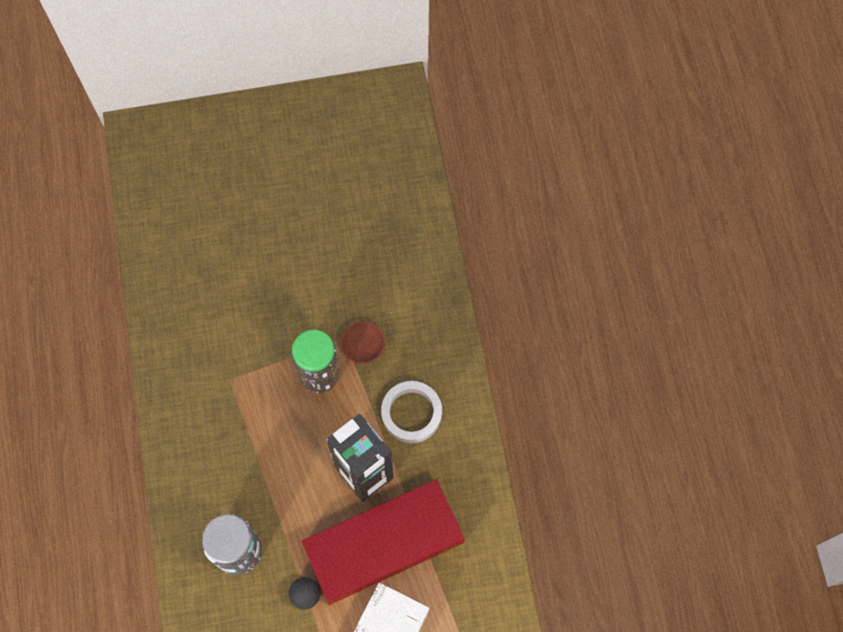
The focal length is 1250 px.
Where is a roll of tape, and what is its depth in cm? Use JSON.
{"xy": [406, 389], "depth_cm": 214.4}
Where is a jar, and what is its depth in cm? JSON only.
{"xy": [316, 361], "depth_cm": 203.4}
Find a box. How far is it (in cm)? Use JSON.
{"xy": [360, 457], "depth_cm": 192.1}
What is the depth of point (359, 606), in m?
2.048
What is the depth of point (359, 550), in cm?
202.5
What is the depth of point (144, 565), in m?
2.958
